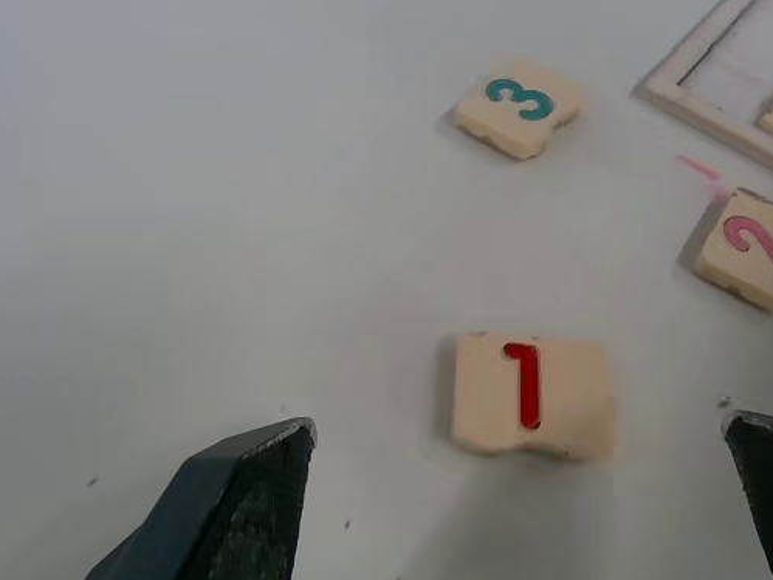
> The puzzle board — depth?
204 mm.
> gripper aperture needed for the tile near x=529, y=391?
36 mm.
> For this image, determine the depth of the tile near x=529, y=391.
135 mm.
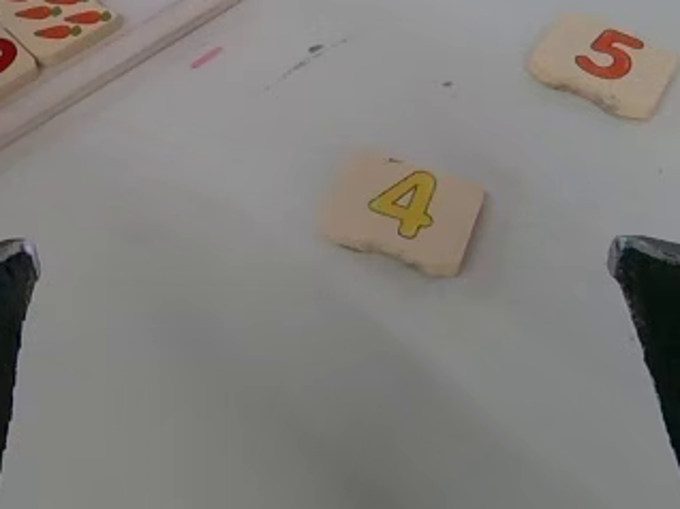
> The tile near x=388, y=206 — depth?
205 mm.
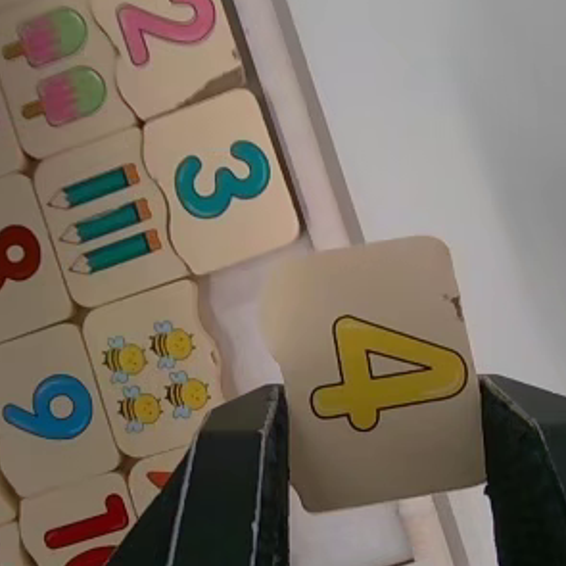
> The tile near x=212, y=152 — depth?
165 mm.
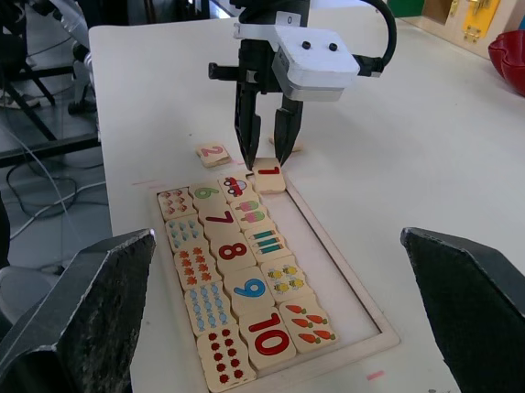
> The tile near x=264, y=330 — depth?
225 mm.
